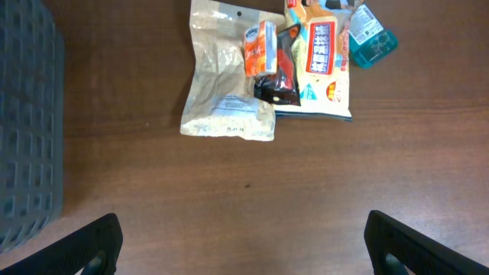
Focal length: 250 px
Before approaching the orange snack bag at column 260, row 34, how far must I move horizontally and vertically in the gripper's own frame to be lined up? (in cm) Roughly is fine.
right by 2, up by 5
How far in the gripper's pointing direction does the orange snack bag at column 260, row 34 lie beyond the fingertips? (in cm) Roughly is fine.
33
